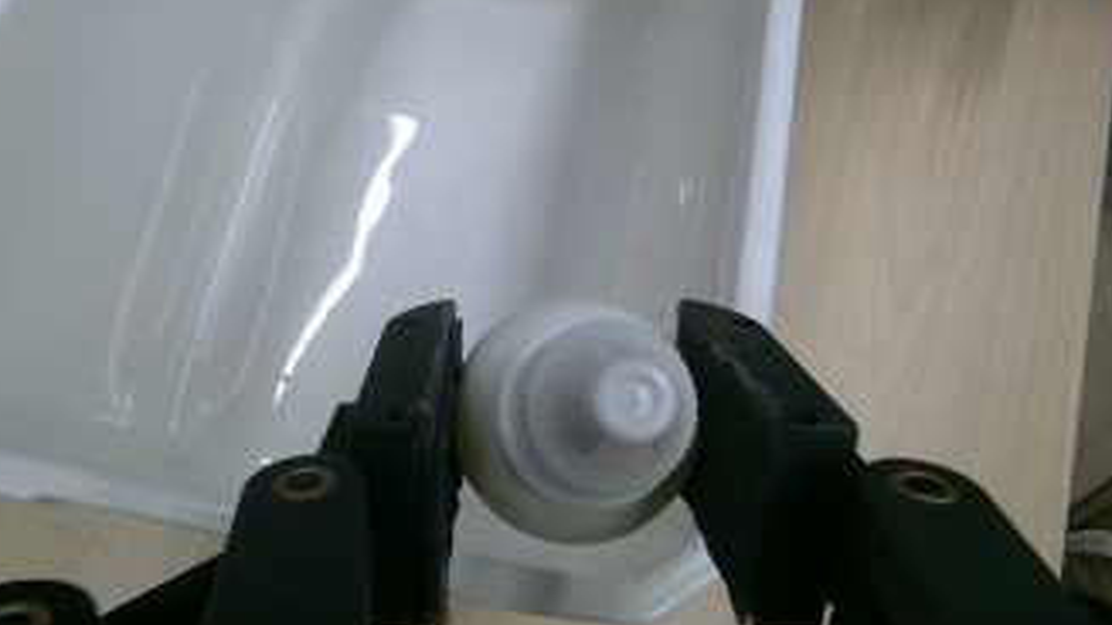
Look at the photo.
For my lab report, what is the width of the small white bottle? (Unit: cm)
I'd say 2.8 centimeters.
How far into the scene is the small white bottle, counting from the camera? (Unit: cm)
Roughly 8.1 centimeters.
